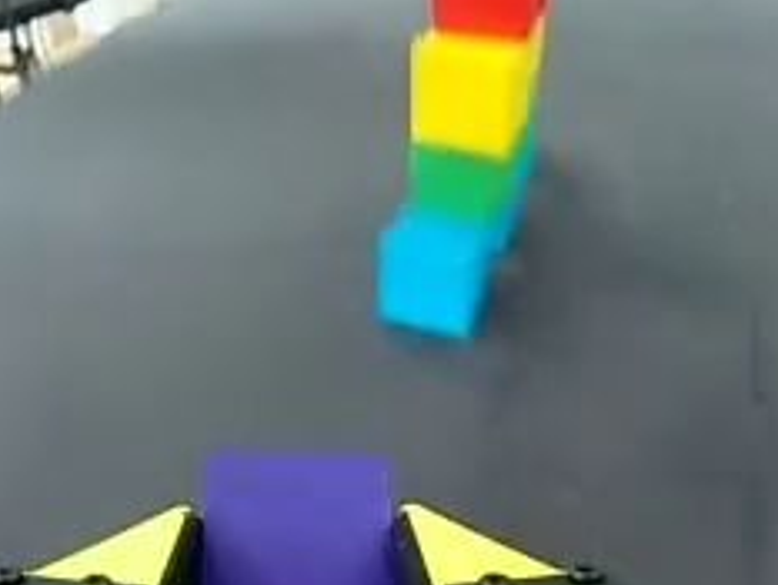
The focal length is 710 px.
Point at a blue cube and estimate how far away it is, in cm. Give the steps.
Position in the image: (439, 259)
Endpoints: (417, 330), (445, 220)
Size in the image = sqrt((445 - 417)**2 + (330 - 220)**2) = 114 px
True size ~ 3.7 cm
Distance = focal length * true size / size in the image = 710 * 3.7 / 114 = 23.0 cm
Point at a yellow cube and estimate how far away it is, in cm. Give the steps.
Position in the image: (475, 85)
Endpoints: (477, 38), (477, 155)
Size in the image = 155 - 38 = 117 px
True size ~ 3.5 cm
Distance = focal length * true size / size in the image = 710 * 3.5 / 117 = 21.2 cm
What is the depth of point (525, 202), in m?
0.293
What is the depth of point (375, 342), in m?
0.235
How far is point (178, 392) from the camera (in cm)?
22.6
